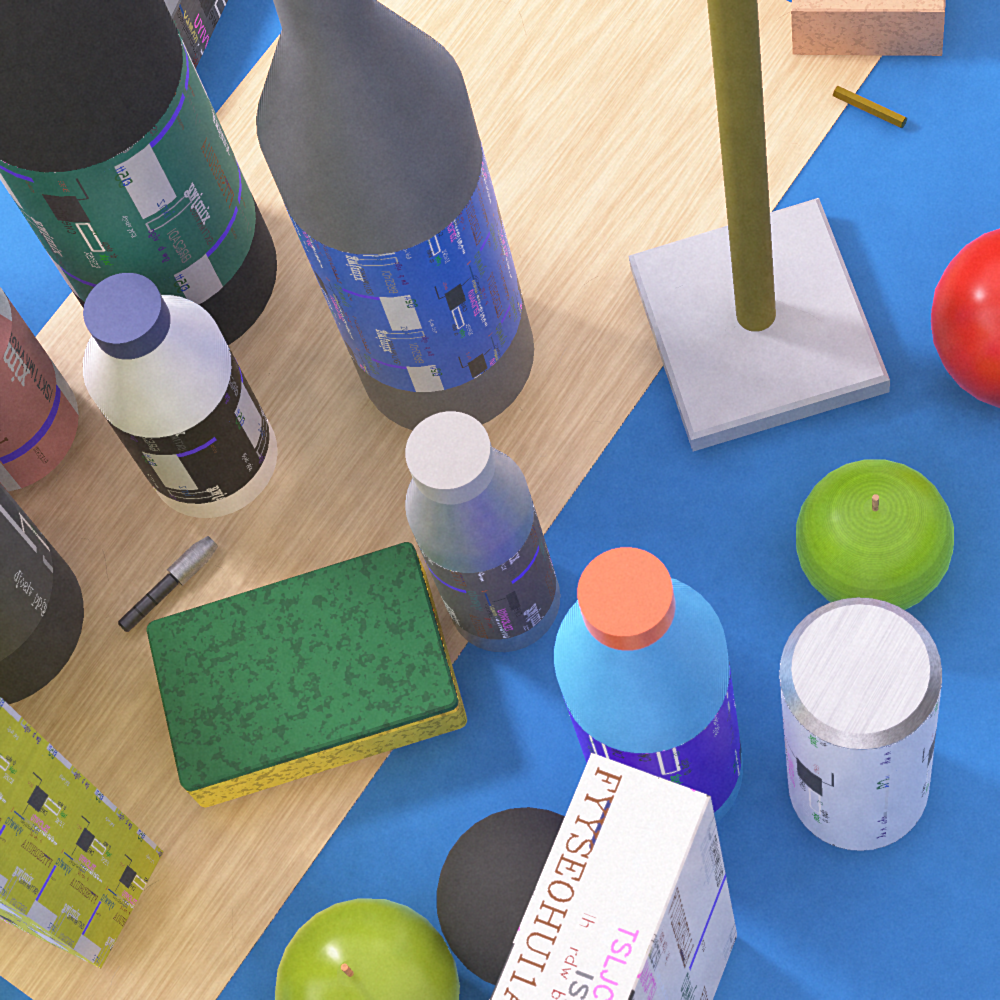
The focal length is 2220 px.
Work out how far the sponge near (304, 675) is from the camera's viewpoint. Roughly is fine. approximately 34 inches
What is the Euclidean distance between the bottle near (650, 676) and point (269, 770)? Roughly is fine. approximately 8 inches
Answer this for the image: point (203, 725) closer to the camera than the bottle near (650, 676)? no
Tell me the distance between the sponge near (304, 675) and point (168, 685). Roughly is fine. approximately 2 inches
What depth would a depth sensor at the camera report for point (393, 648)? Roughly is fine. approximately 34 inches
Say whether point (363, 243) is located less than 60 inches from the camera that shot this. yes
